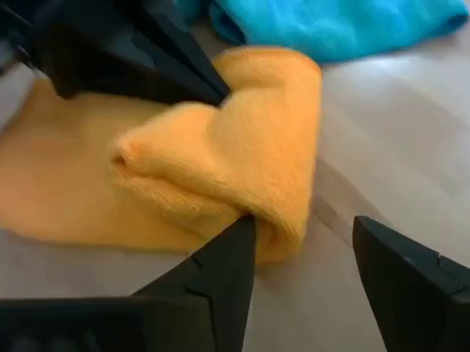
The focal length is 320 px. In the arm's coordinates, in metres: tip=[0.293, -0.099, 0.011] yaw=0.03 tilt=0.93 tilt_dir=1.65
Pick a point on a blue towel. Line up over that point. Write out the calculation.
Blue towel: at (337, 29)
Going straight down, the gripper lands at: (312, 248)
Gap right in the image ≈ 0.021 m
Gap up in the image ≈ 0.139 m
Image right, in the arm's axes = (cos(yaw), sin(yaw)) = (cos(0.03), sin(0.03)) = (1.000, 0.030)
Image up, in the arm's axes = (-sin(yaw), cos(yaw)) = (-0.030, 1.000)
Move = gap right × image right + gap up × image up = 0.021 × (1.000, 0.030) + 0.139 × (-0.030, 1.000) = (0.017, 0.140) m
Goal = tip + move = (0.293, -0.099) + (0.017, 0.140) = (0.310, 0.041) m
Distance to move = √(0.017² + 0.140²) = 0.141 m
Lined up before the move (within 0.02 m)? 0.141 ≥ 0.02, so no
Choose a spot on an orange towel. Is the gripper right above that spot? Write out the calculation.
Orange towel: at (137, 176)
Going straight down, the gripper lands at: (312, 248)
Gap right in the image ≈ -0.065 m
Gap up in the image ≈ 0.020 m
Image right, in the arm's axes = (cos(yaw), sin(yaw)) = (cos(0.03), sin(0.03)) = (1.000, 0.030)
Image up, in the arm's axes = (-sin(yaw), cos(yaw)) = (-0.030, 1.000)
Move = gap right × image right + gap up × image up = -0.065 × (1.000, 0.030) + 0.020 × (-0.030, 1.000) = (-0.066, 0.018) m
Goal = tip + move = (0.293, -0.099) + (-0.066, 0.018) = (0.227, -0.081) m
Distance to move = √((-0.066)² + 0.018²) = 0.068 m
Lined up (within 0.02 m)? 0.068 ≥ 0.02, so no
